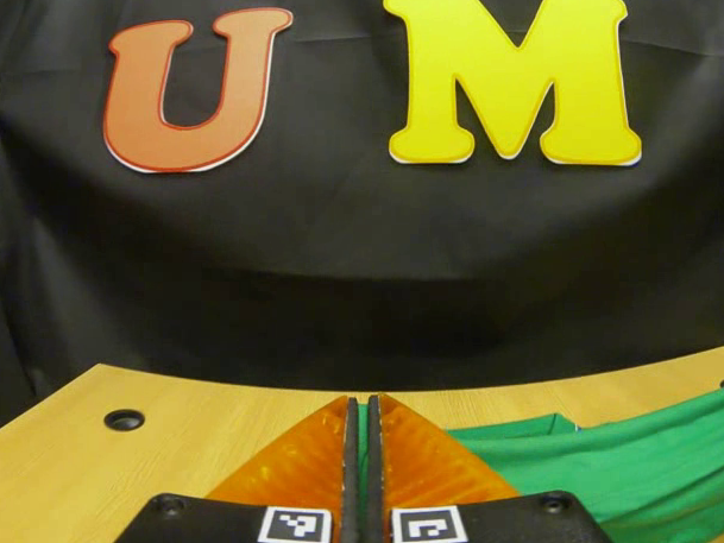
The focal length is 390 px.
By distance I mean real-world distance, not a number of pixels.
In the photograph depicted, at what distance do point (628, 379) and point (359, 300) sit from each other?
436 mm

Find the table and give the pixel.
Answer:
[68, 506]

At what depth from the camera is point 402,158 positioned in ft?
1.381

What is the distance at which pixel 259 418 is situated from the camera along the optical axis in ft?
1.352

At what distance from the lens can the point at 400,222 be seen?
1.429ft

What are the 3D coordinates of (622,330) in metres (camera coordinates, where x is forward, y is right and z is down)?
(0.467, 0.387, 0.109)

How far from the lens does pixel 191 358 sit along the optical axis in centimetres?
50.0

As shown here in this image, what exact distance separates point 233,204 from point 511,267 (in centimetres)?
34.9

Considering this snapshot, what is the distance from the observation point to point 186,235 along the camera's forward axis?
44.1 cm

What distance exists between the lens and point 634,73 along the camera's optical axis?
0.354 meters

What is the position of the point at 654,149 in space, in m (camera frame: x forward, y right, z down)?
(0.380, 0.402, -0.177)

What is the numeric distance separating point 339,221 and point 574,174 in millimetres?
303

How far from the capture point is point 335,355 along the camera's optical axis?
1.603 feet

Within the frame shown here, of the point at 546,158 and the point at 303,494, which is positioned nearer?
the point at 303,494

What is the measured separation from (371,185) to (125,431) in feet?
1.426

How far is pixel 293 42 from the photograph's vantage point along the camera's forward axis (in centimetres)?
39.8

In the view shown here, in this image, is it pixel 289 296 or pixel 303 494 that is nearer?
pixel 303 494

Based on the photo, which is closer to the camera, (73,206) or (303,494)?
(303,494)
